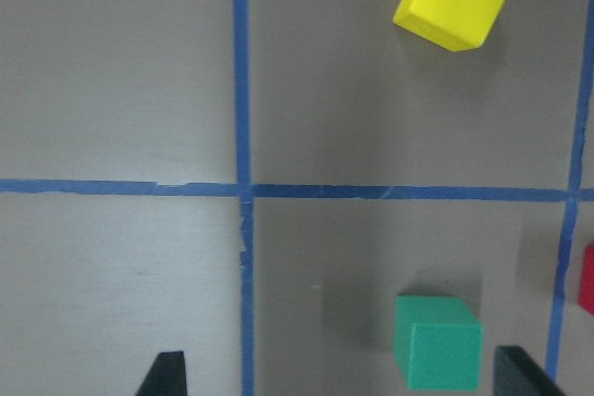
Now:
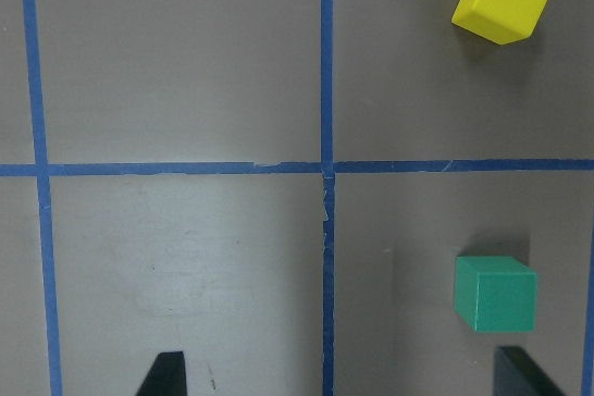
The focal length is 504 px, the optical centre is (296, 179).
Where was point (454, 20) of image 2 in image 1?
[395, 19]
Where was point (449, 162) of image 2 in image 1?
[389, 188]
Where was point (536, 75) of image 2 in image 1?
[495, 88]
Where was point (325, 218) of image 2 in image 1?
[243, 248]
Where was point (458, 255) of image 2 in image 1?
[399, 294]
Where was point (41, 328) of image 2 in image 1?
out of view
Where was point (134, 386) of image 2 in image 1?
out of view
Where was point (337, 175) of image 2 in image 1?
[256, 200]
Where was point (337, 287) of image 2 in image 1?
[255, 328]
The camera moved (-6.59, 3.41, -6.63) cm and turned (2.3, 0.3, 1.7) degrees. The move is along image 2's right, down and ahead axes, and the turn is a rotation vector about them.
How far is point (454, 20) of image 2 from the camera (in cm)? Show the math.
Same point in image 1: (395, 19)
Lens distortion: small
Corrected for the turn = (395, 19) rotated by (-2.3, -0.3, -1.7) degrees = (387, 38)
Disparity in x = 387 − 454 = -67 px
Pixels from centre = 387 − 296 = 91 px
Depth = (focal length × move right − pixels from centre × move ahead) ÷ disparity = (504 × (-6.59) − 91 × (-6.63)) ÷ (-67) = (-3321.36 − (-603.33)) ÷ (-67) = -2718.03 ÷ (-67) = 40.6 cm
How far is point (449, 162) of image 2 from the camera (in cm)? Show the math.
Same point in image 1: (389, 188)
Lens distortion: small
Corrected for the turn = (389, 188) rotated by (-2.3, -0.3, -1.7) degrees = (387, 206)
Disparity in x = 387 − 449 = -62 px
Pixels from centre = 387 − 296 = 91 px
Depth = (focal length × move right − pixels from centre × move ahead) ÷ disparity = (504 × (-6.59) − 91 × (-6.63)) ÷ (-62) = (-3321.36 − (-603.33)) ÷ (-62) = -2718.03 ÷ (-62) = 43.8 cm
